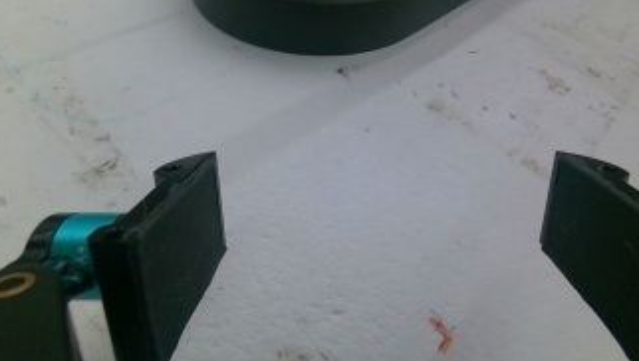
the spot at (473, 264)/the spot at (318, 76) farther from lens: spot at (318, 76)
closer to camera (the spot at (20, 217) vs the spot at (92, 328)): spot at (92, 328)
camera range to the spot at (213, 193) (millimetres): 100
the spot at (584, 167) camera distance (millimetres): 88
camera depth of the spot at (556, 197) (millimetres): 96
